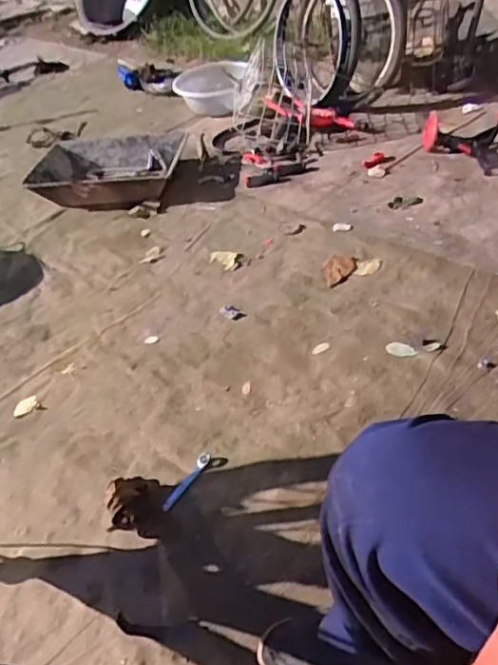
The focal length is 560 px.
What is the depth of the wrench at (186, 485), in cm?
95.7
